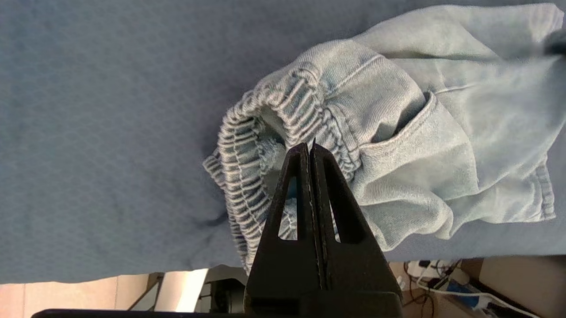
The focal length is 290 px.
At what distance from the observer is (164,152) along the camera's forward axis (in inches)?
8.98

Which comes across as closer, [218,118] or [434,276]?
[218,118]

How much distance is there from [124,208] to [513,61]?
1.414ft

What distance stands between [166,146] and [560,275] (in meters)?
1.25

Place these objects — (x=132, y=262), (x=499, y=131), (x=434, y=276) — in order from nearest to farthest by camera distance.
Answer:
1. (x=132, y=262)
2. (x=499, y=131)
3. (x=434, y=276)

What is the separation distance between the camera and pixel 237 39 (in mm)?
233

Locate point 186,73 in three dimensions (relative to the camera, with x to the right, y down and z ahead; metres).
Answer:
(-0.074, -0.069, 0.222)

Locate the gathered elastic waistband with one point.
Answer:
(265, 145)

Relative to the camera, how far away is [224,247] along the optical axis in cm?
27.7

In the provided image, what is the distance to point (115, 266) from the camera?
0.25 metres

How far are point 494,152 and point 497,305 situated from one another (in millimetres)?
1025

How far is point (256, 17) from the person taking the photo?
235mm

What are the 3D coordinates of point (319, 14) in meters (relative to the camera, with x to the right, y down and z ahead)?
(0.034, -0.133, 0.257)

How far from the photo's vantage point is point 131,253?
0.806 feet

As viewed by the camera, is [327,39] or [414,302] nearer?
[327,39]

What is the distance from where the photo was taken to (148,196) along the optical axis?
232mm

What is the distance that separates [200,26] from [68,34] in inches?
3.43

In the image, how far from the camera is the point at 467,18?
300 mm
